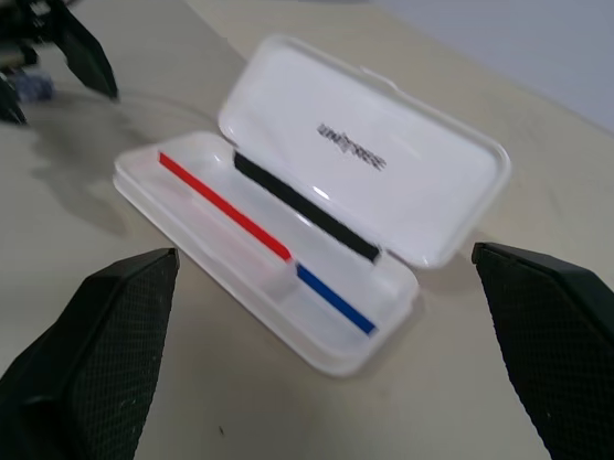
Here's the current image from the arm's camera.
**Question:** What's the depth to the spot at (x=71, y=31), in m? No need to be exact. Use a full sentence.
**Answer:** Along the camera's viewing axis, the spot at (x=71, y=31) is 0.26 metres out.

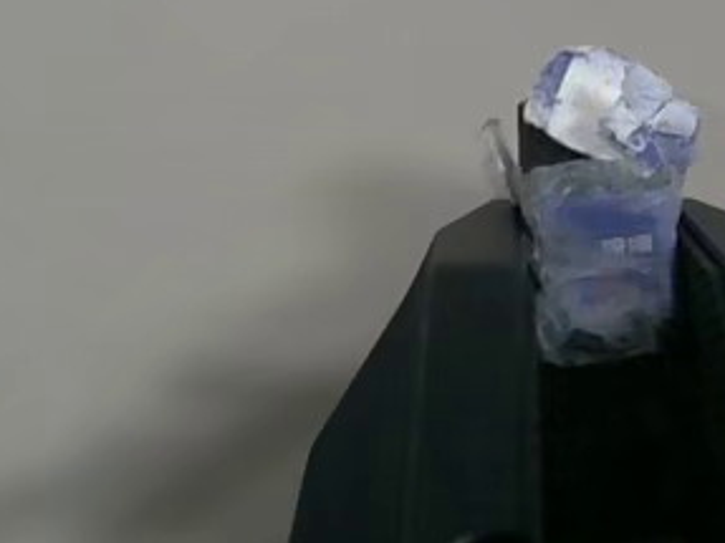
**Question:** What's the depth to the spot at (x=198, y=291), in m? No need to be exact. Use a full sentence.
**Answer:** Along the camera's viewing axis, the spot at (x=198, y=291) is 0.11 metres out.

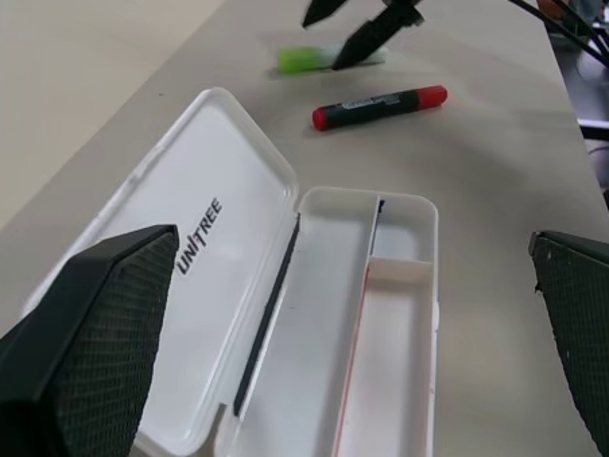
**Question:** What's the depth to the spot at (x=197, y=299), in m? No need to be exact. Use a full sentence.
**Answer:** Along the camera's viewing axis, the spot at (x=197, y=299) is 0.24 metres out.

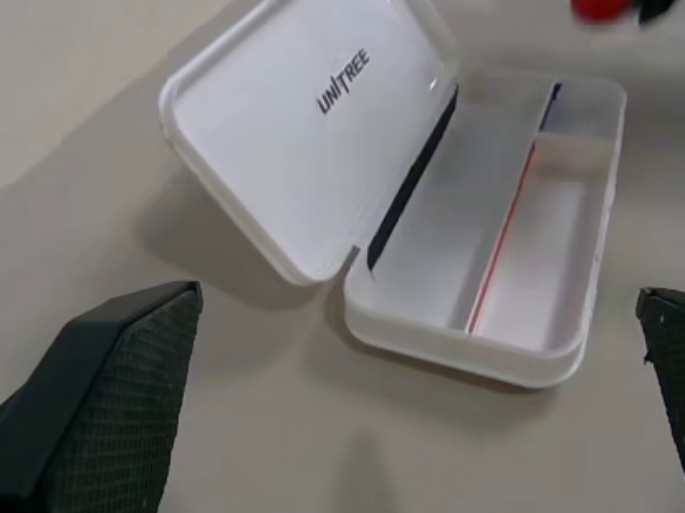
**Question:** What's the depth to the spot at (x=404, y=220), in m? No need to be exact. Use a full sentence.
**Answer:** Along the camera's viewing axis, the spot at (x=404, y=220) is 0.28 metres out.

